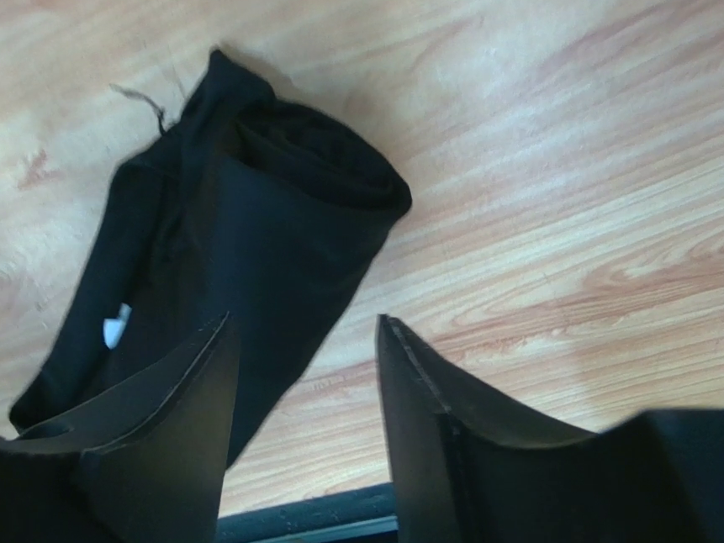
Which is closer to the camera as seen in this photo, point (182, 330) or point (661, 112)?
point (661, 112)

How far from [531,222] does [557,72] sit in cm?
5.6

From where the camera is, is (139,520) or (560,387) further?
(560,387)

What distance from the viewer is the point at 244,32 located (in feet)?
0.662

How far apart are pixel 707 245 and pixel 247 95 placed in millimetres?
186

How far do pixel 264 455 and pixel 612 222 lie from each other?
0.635ft

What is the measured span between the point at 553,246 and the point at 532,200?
0.021 metres

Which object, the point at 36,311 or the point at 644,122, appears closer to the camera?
the point at 644,122

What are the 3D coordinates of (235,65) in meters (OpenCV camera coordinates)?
(-0.048, -0.078, 0.201)

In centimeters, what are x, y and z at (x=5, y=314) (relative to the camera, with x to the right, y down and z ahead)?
(-18.0, 2.2, 25.6)

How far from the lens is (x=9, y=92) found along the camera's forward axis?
215mm

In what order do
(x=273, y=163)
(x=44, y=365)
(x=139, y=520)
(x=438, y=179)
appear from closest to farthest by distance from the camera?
(x=139, y=520), (x=273, y=163), (x=438, y=179), (x=44, y=365)

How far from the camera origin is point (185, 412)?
0.090 metres

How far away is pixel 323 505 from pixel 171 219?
17.7 cm

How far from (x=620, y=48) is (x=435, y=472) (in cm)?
17.6

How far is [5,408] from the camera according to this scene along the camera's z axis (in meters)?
0.278

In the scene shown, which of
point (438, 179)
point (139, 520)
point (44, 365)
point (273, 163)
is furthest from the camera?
point (44, 365)

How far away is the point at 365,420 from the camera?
0.262 m

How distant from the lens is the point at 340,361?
252 mm

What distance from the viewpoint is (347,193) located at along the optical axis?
19.6 cm

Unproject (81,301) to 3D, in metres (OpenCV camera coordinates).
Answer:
(-0.133, 0.014, 0.245)

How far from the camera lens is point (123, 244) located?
0.763 feet

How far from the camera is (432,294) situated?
0.775ft
